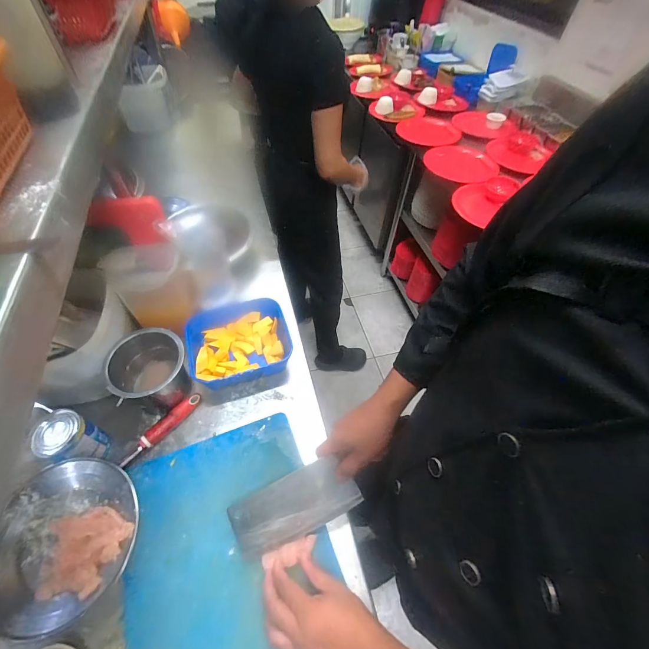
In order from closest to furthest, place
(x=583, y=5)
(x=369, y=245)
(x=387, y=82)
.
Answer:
1. (x=583, y=5)
2. (x=387, y=82)
3. (x=369, y=245)

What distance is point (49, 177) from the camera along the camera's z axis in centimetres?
30.2

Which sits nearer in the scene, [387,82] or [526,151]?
[526,151]

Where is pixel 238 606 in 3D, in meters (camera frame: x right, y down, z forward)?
(-0.122, 0.390, 0.479)

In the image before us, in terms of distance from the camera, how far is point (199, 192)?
1679mm

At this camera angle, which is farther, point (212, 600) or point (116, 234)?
point (116, 234)

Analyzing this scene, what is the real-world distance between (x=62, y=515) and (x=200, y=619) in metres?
0.251

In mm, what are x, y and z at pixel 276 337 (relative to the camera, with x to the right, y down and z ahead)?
(-108, 25, 713)

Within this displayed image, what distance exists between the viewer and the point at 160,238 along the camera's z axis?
0.581 metres

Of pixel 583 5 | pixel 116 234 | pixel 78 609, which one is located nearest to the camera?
pixel 78 609

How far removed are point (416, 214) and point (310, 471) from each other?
1171mm

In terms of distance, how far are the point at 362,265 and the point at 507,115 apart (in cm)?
105.4

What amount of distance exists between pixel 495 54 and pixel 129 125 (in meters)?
1.545

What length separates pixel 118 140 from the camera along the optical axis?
124.5cm

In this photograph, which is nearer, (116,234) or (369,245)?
(116,234)

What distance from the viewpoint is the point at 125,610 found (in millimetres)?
466

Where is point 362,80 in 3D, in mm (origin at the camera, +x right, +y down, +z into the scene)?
(181, -1186, 1529)

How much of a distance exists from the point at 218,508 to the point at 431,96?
5.430 ft

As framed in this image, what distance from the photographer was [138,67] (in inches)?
48.43

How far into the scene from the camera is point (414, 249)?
64.39 inches

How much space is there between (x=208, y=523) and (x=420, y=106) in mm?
1576

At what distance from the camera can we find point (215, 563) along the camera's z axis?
1.644 feet

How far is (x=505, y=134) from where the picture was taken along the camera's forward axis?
1.200 metres
